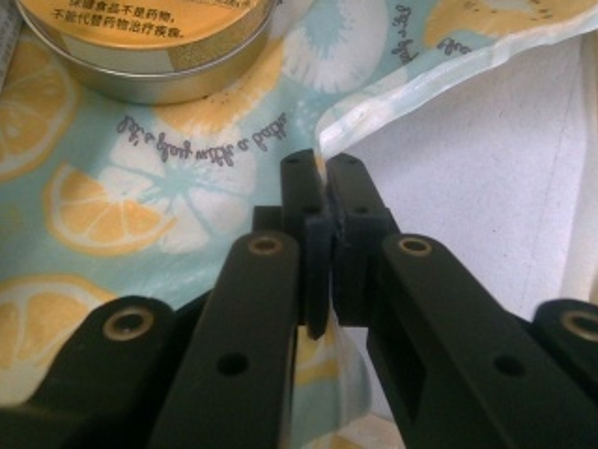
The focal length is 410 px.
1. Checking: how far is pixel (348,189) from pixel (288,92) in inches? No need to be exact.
2 in
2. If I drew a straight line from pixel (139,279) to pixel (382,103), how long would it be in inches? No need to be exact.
3 in
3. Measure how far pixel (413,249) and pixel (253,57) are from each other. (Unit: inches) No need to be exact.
3 in
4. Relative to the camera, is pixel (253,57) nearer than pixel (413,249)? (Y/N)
N
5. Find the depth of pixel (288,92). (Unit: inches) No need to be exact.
5 in
